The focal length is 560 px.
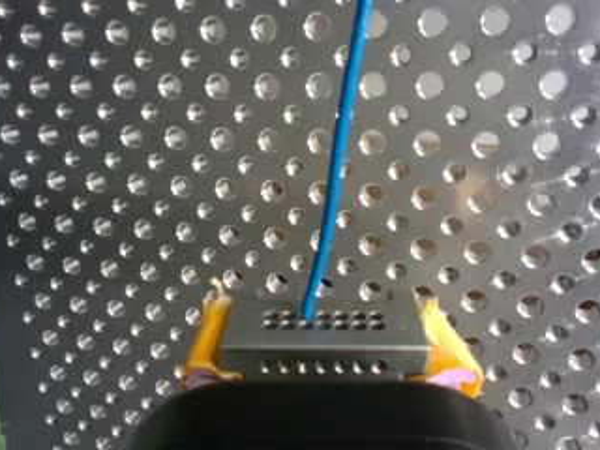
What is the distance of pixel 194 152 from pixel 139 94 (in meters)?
0.031

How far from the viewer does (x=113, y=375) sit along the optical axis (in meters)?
0.279

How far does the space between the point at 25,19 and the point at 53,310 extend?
0.131 m

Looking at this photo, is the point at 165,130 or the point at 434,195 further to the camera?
the point at 165,130

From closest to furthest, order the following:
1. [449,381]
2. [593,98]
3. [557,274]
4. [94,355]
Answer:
1. [449,381]
2. [593,98]
3. [557,274]
4. [94,355]

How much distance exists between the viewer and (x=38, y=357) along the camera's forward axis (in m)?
0.290

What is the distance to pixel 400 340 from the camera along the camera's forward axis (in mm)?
115

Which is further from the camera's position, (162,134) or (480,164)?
(162,134)

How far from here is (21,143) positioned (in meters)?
0.252

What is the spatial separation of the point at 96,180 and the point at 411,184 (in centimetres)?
13.6

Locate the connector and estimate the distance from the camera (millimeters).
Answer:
(325, 340), 116 millimeters

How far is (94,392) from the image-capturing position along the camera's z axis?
286mm

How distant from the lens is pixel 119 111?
0.234m

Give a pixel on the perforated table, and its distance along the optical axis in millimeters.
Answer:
(570, 188), 194 millimeters

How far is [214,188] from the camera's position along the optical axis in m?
0.233

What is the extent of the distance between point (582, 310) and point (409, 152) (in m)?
0.087

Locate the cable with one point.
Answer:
(338, 160)

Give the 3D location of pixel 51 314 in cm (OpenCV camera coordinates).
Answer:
(-12.1, 4.3, 27.8)

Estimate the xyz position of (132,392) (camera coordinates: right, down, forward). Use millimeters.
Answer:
(-83, 83, 279)

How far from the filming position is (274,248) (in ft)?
0.765
